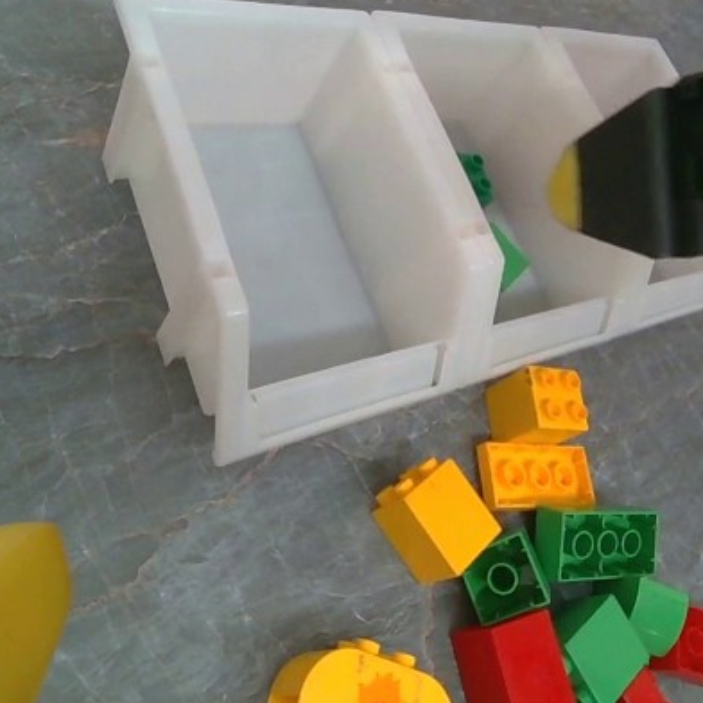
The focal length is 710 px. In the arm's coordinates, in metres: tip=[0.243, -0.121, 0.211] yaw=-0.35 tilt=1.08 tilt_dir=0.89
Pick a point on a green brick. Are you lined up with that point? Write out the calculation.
Green brick: at (504, 580)
Where the gripper would land if lowered vertically: (115, 652)
Gap right in the picture ≈ 0.153 m
Gap up in the picture ≈ 0.033 m
Picture right, in the arm's axes = (cos(yaw), sin(yaw)) = (cos(-0.35), sin(-0.35)) = (0.939, -0.343)
Picture up, in the arm's axes = (-sin(yaw), cos(yaw)) = (0.343, 0.939)
Move = gap right * picture right + gap up * picture up = 0.153 * (0.939, -0.343) + 0.033 * (0.343, 0.939) = (0.155, -0.021) m
New position = tip + move = (0.243, -0.121) + (0.155, -0.021) = (0.398, -0.142) m
Length of the move = sqrt(0.155^2 + (-0.021)^2) = 0.156 m
Lined up (within 0.02 m)? 0.156 >= 0.02, so no
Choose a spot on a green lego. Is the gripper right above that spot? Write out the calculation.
Green lego: at (605, 651)
Where the gripper would land if lowered vertically: (115, 652)
Gap right in the picture ≈ 0.196 m
Gap up in the picture ≈ 0.006 m
Picture right, in the arm's axes = (cos(yaw), sin(yaw)) = (cos(-0.35), sin(-0.35)) = (0.939, -0.343)
Picture up, in the arm's axes = (-sin(yaw), cos(yaw)) = (0.343, 0.939)
Move = gap right * picture right + gap up * picture up = 0.196 * (0.939, -0.343) + 0.006 * (0.343, 0.939) = (0.186, -0.062) m
New position = tip + move = (0.243, -0.121) + (0.186, -0.062) = (0.429, -0.183) m
Length of the move = sqrt(0.186^2 + (-0.062)^2) = 0.196 m
Lined up (within 0.02 m)? 0.196 >= 0.02, so no
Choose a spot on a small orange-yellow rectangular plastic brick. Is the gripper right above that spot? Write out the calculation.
Small orange-yellow rectangular plastic brick: at (433, 515)
Where the gripper would land if lowered vertically: (115, 652)
Gap right in the picture ≈ 0.110 m
Gap up in the picture ≈ 0.054 m
Picture right, in the arm's axes = (cos(yaw), sin(yaw)) = (cos(-0.35), sin(-0.35)) = (0.939, -0.343)
Picture up, in the arm's axes = (-sin(yaw), cos(yaw)) = (0.343, 0.939)
Move = gap right * picture right + gap up * picture up = 0.110 * (0.939, -0.343) + 0.054 * (0.343, 0.939) = (0.122, 0.013) m
New position = tip + move = (0.243, -0.121) + (0.122, 0.013) = (0.365, -0.108) m
Length of the move = sqrt(0.122^2 + 0.013^2) = 0.123 m
Lined up (within 0.02 m)? 0.123 >= 0.02, so no
